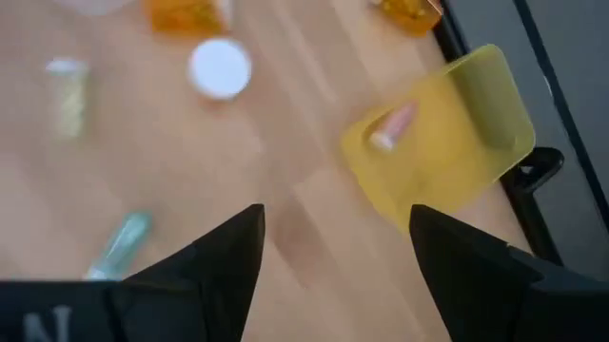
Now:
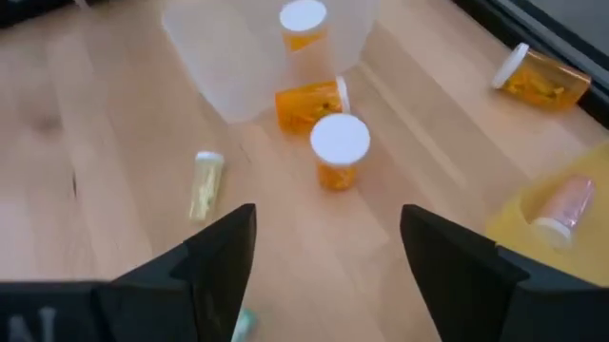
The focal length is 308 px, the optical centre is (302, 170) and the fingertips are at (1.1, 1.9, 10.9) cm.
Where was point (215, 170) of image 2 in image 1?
[80, 79]
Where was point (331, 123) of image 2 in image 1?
[212, 51]
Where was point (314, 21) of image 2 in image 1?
out of view
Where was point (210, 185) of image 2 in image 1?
[78, 97]
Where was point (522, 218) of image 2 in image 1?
[366, 134]
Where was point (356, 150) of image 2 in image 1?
[237, 83]
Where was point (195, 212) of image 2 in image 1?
[66, 128]
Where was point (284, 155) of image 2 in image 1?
[159, 59]
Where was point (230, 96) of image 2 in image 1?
out of view
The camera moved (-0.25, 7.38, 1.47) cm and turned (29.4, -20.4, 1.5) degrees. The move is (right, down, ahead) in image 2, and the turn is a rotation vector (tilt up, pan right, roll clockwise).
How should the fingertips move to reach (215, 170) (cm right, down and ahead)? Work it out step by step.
Match in image 1: (80, 79)
Lens distortion: small
With the camera's turn undone = (80, 79) rotated by (-29.4, 20.4, -1.5) degrees = (220, 248)
Shift in y = 248 - 170 = 78 px
Pixels from centre = 248 - 170 = 78 px
Depth = (focal length * move down - pixels from centre * move ahead) / shift = (308 * 7.38 - 78 * 1.47) / 78 = (2273.04 - 114.66) / 78 = 2158.38 / 78 = 27.7 cm
Right of the camera = (x - centre x) * depth / focal length = (215 - 302) * 27.7 / 308 = -7.8 cm
Down from the camera = (y - centre y) * depth / focal length = (170 - 170) * 27.7 / 308 = 0.0 cm
Offset = (right, down, depth) - fingertips = (-7.8, 0.0, 27.7) - (1.1, 1.9, 10.9) = (-8.9, -1.9, 16.8) cm
Would closing now pinch that exact spot? no
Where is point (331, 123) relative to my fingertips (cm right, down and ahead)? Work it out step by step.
Match in image 1: (212, 51)
Lens distortion: small
With the camera's turn undone = (212, 51) rotated by (-29.4, 20.4, -1.5) degrees = (327, 218)
Shift in y = 218 - 123 = 95 px
Pixels from centre = 218 - 170 = 48 px
Depth = (focal length * move down - pixels from centre * move ahead) / shift = (308 * 7.38 - 48 * 1.47) / 95 = (2273.04 - 70.56) / 95 = 2202.48 / 95 = 23.2 cm
Right of the camera = (x - centre x) * depth / focal length = (331 - 302) * 23.2 / 308 = 2.2 cm
Down from the camera = (y - centre y) * depth / focal length = (123 - 170) * 23.2 / 308 = -3.5 cm
Offset = (right, down, depth) - fingertips = (2.2, -3.5, 23.2) - (1.1, 1.9, 10.9) = (1.1, -5.4, 12.3) cm
Would closing now pinch that exact spot? no
